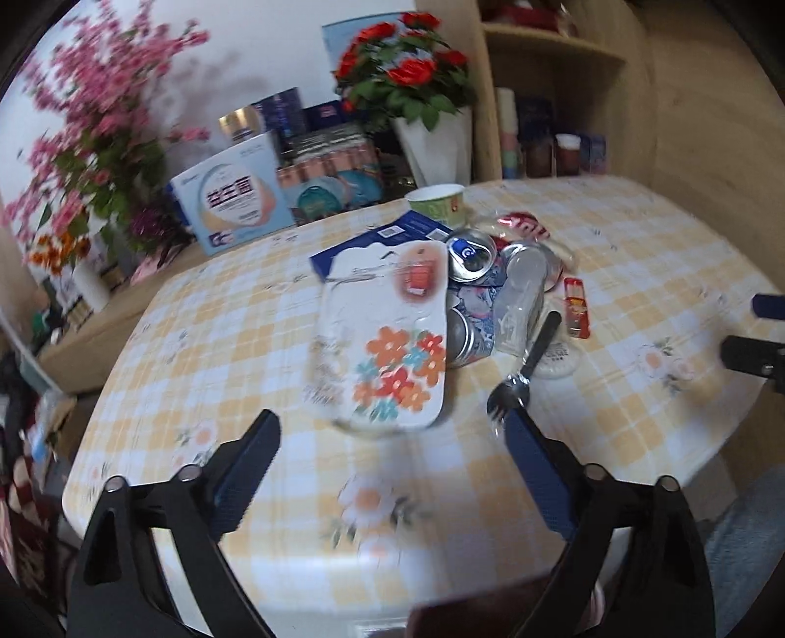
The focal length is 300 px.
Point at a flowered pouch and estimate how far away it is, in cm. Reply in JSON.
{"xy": [374, 375], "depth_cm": 21.8}
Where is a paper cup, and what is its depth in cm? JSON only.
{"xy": [440, 202], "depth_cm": 37.3}
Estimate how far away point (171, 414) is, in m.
0.261
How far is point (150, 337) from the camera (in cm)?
39.3
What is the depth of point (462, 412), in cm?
21.4
